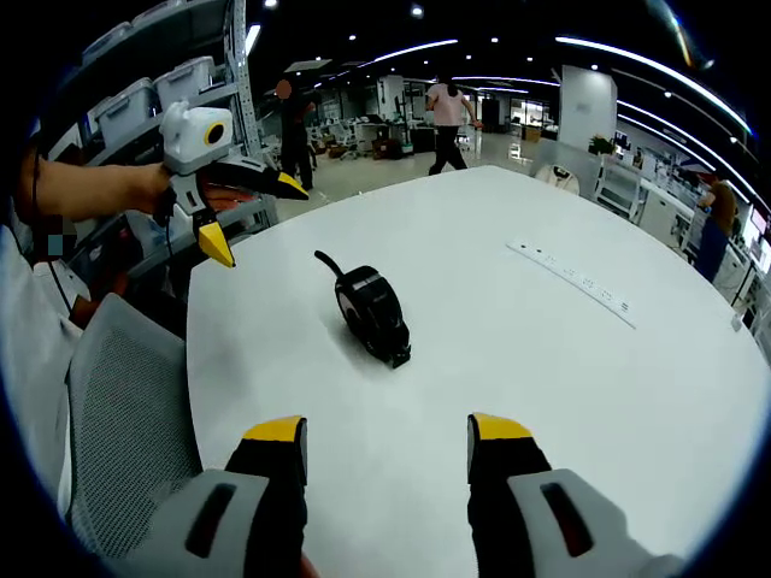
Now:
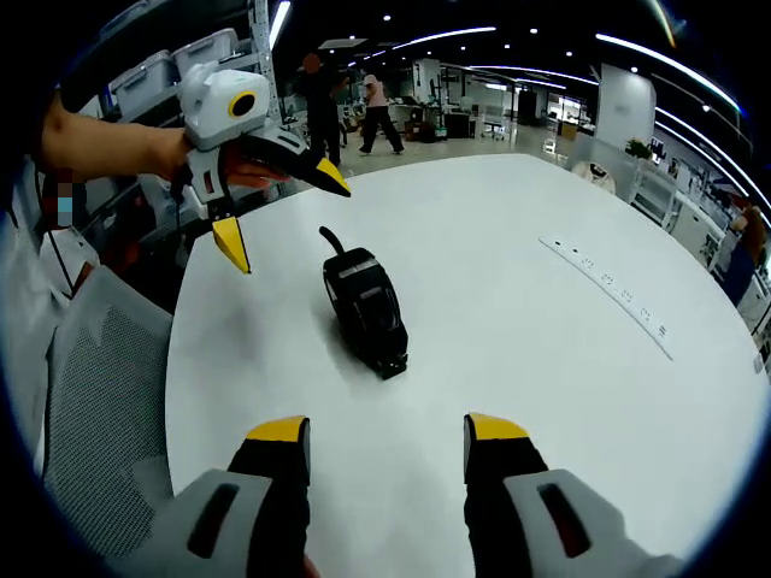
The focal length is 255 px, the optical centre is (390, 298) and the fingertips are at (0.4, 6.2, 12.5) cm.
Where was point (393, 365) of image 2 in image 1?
[400, 355]
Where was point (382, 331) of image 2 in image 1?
[392, 328]
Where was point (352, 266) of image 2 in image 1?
[362, 280]
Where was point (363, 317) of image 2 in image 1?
[375, 318]
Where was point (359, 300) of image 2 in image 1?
[372, 305]
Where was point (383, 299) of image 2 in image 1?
[390, 302]
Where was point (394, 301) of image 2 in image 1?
[397, 304]
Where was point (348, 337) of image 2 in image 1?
[362, 337]
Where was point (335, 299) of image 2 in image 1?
[349, 307]
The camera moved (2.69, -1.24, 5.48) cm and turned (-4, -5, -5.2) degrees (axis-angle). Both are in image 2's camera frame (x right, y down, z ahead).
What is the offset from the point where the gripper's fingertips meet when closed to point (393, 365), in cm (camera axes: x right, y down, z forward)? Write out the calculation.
Match in image 1: (400, 355)
Lens distortion: small
Corrected for the turn = (400, 355) rotated by (4, 5, 5.2) degrees = (418, 339)
Shift in y = 339 - 365 = -26 px
Pixels from centre = 339 - 298 = 41 px
Depth = (focal length × move down - pixels from centre × move ahead) / shift = (255 × (-1.24) - 41 × 5.48) / (-26) = (-316.2 - 224.68) / (-26) = -540.88 / (-26) = 20.8 cm
Right of the camera = (x - centre x) × depth / focal length = (393 - 390) × 20.8 / 255 = 0.2 cm
Down from the camera = (y - centre y) × depth / focal length = (365 - 298) × 20.8 / 255 = 5.5 cm
From the fingertips = (right, down, depth) - fingertips = (0.2, 5.5, 20.8) - (0.4, 6.2, 12.5) = (-0.2, -0.7, 8.3) cm
Would closing now pinch that exact spot? no
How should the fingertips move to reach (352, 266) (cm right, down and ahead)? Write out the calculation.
Match in image 1: (362, 280)
Lens distortion: small
Corrected for the turn = (362, 280) rotated by (4, 5, 5.2) degrees = (387, 261)
Shift in x = 387 - 352 = 35 px
Pixels from centre = 387 - 390 = -3 px
Depth = (focal length × move right - pixels from centre × move ahead) / shift = (255 × 2.69 - (-3) × 5.48) / 35 = (685.95 - (-16.44)) / 35 = 702.39 / 35 = 20.1 cm
Right of the camera = (x - centre x) × depth / focal length = (352 - 390) × 20.1 / 255 = -3.0 cm
Down from the camera = (y - centre y) × depth / focal length = (266 - 298) × 20.1 / 255 = -2.5 cm
From the fingertips = (right, down, depth) - fingertips = (-3.0, -2.5, 20.1) - (0.4, 6.2, 12.5) = (-3.4, -8.7, 7.6) cm
Would closing now pinch that exact spot? no
